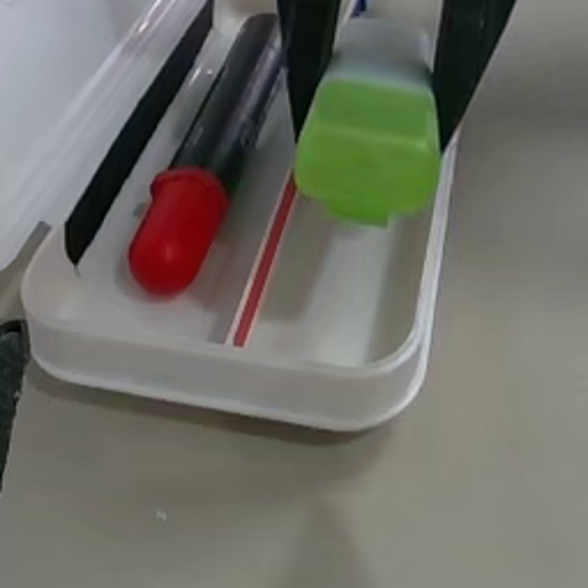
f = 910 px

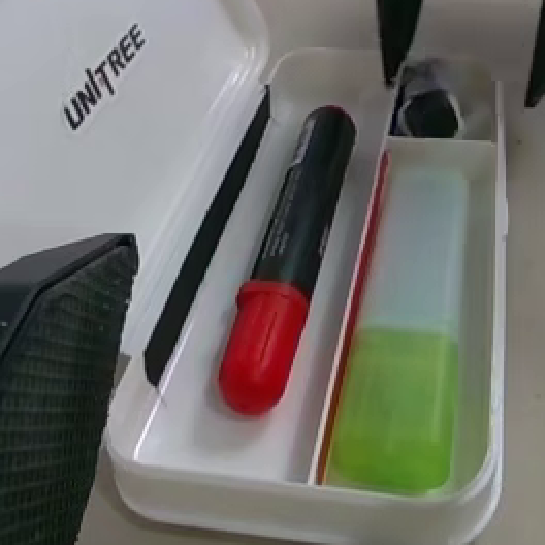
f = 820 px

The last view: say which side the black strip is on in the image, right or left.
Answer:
left
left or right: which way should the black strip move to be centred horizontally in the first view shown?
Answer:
right
